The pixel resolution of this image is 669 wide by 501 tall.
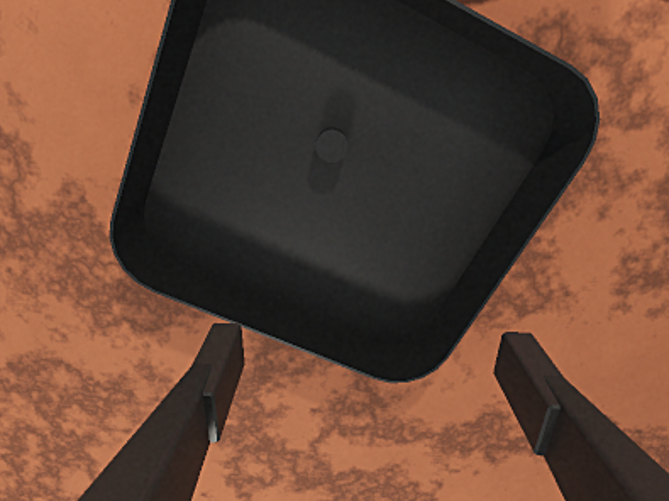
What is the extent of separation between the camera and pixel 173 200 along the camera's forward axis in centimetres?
33.4

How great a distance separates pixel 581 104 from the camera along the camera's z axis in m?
0.272

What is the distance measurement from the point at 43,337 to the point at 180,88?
28.9 centimetres

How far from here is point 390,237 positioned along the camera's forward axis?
0.349m

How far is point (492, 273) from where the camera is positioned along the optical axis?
0.319 m

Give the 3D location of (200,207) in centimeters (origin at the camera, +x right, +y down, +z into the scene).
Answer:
(-11.6, -3.8, 33.7)

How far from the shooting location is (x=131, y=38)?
29.0 centimetres

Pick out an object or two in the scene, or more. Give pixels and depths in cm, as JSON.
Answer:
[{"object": "bin", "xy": [410, 171], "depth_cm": 32.7}]

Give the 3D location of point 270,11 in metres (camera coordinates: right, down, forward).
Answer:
(-0.047, -0.175, 0.282)

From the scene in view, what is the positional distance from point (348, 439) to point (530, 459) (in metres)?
0.208

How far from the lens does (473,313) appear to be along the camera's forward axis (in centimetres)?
32.0

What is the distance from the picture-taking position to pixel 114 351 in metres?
0.395

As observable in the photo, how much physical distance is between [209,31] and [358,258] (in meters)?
0.216

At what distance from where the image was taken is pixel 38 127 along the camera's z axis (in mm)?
313
